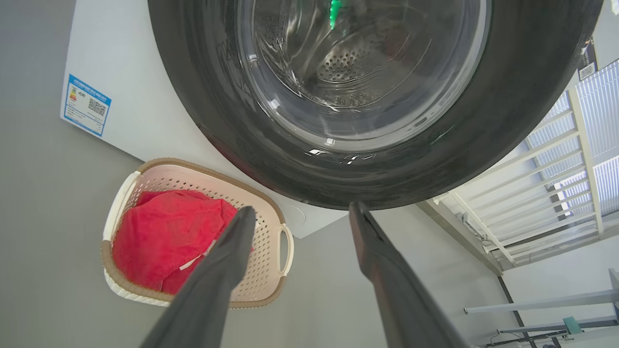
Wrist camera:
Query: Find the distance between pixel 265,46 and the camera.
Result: 31.4 cm.
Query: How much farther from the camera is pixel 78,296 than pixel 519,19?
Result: 5.3 cm.
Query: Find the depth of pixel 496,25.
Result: 26.2 cm.
